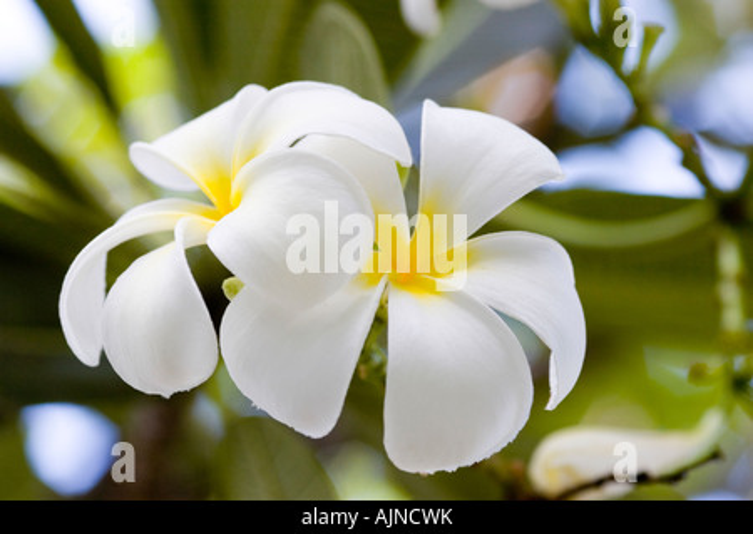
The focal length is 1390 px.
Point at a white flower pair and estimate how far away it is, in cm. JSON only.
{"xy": [337, 308], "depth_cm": 28.1}
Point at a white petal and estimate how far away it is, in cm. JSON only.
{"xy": [616, 454], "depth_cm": 38.7}
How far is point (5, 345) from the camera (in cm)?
51.6
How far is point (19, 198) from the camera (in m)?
0.486
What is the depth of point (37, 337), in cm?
51.8
